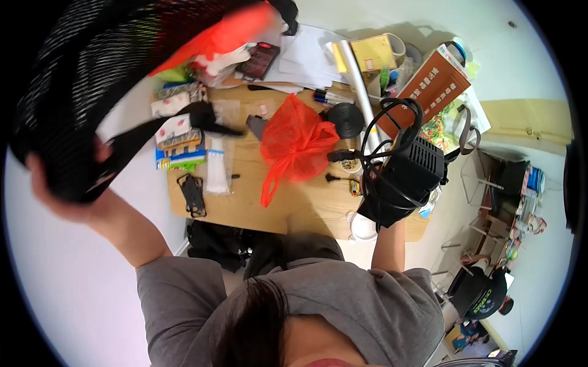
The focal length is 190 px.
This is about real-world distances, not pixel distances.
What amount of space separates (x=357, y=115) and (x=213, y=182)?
1.759ft

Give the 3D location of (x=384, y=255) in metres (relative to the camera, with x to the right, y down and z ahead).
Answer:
(0.218, 0.156, 0.378)

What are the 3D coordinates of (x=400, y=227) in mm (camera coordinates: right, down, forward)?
(242, 85, 354)

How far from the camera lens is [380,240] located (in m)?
0.39

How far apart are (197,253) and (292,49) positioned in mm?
985

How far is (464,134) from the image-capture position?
0.32 meters

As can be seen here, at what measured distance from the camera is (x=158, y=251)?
0.823 ft

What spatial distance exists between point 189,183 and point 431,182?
729 millimetres

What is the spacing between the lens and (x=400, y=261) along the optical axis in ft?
1.19

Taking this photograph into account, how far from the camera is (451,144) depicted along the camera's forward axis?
405 millimetres

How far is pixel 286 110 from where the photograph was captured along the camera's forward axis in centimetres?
54.3

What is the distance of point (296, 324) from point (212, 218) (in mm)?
574

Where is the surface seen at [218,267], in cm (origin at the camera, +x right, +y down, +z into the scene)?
(-16.6, 18.1, 37.9)

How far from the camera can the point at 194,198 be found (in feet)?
2.15

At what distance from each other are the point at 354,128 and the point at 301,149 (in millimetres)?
183

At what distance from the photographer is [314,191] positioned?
2.087 ft

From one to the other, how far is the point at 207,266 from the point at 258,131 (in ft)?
1.47

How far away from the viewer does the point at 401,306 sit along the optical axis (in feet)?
0.62
